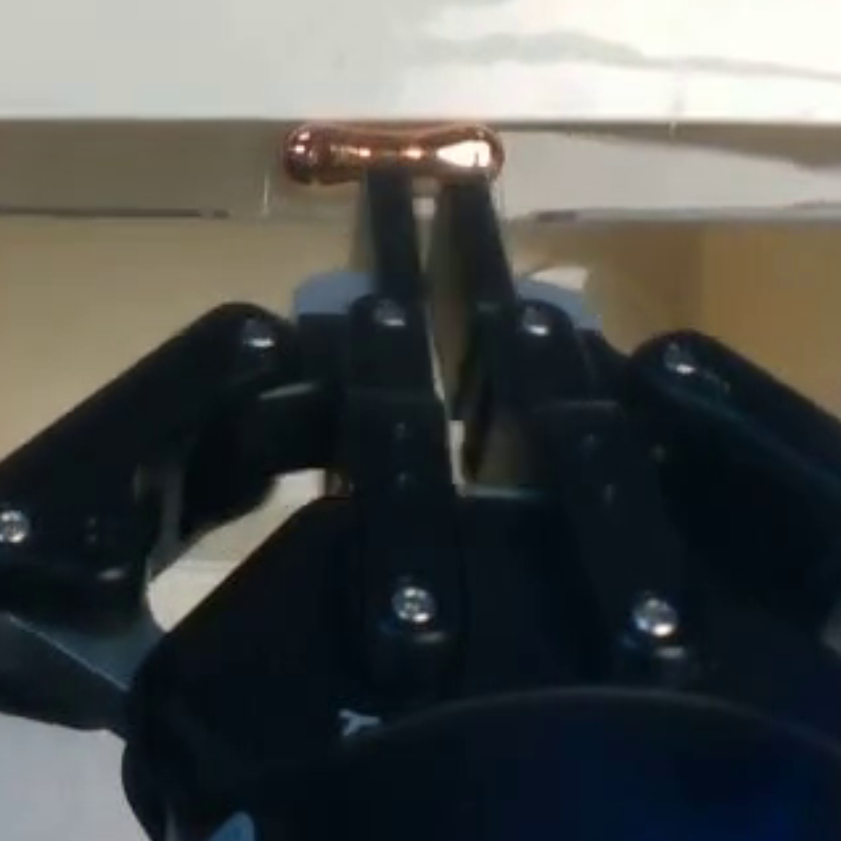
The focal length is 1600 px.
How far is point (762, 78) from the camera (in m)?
0.325
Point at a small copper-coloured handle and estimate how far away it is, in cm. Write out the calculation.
Location: (323, 152)
Endpoints: (284, 154), (503, 154)
Span in pixels = 503 - 284 = 219 px
Actual span ≈ 4.4 cm
Depth = focal length * actual span / span in pixels = 1600 * 4.4 / 219 = 32.1 cm
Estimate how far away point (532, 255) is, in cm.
57.9
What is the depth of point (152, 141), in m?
0.323
